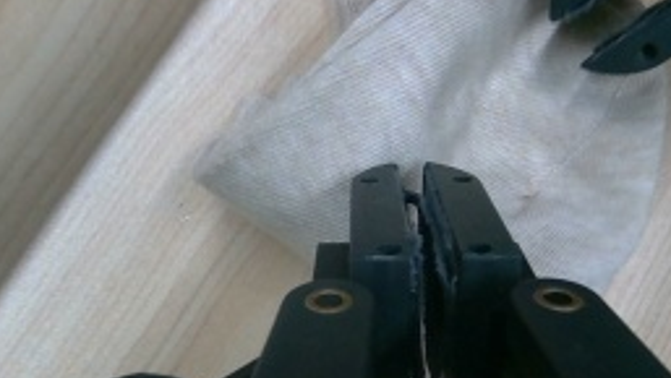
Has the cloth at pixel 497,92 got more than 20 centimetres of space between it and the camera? nope
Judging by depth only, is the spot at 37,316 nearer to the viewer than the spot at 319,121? nope
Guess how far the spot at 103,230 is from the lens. 12.6 centimetres
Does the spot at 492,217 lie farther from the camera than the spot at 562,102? nope
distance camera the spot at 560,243 11.4 centimetres
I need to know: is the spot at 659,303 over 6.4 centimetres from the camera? yep
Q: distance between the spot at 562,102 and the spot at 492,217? 4.9 centimetres
